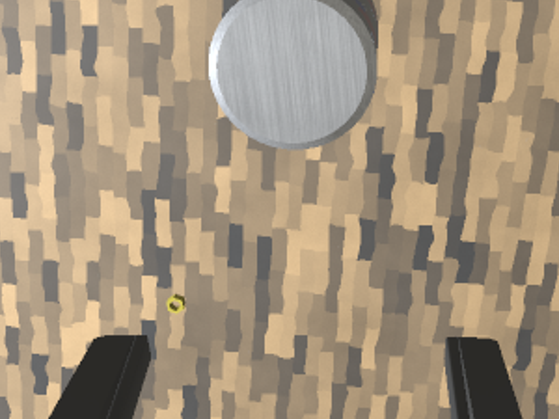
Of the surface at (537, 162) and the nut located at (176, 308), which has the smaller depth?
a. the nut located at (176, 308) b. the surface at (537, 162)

b.

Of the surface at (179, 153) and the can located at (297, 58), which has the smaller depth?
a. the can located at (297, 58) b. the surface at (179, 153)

a.

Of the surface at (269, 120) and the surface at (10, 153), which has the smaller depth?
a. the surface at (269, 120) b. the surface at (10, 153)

a.

